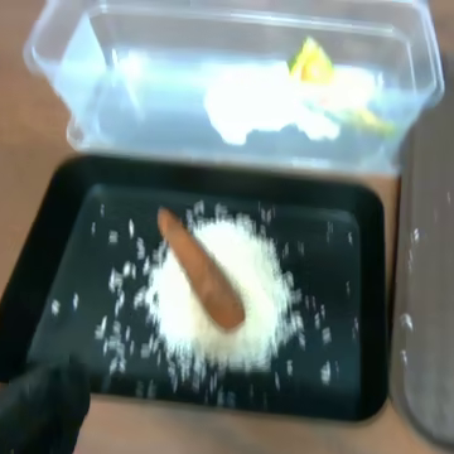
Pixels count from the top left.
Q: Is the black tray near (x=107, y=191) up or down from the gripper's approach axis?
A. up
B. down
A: B. down
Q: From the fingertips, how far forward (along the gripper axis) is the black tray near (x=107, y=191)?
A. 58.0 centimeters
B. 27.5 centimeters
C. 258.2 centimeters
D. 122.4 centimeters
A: B. 27.5 centimeters
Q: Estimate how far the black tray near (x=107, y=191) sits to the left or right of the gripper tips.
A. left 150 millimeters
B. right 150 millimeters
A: A. left 150 millimeters
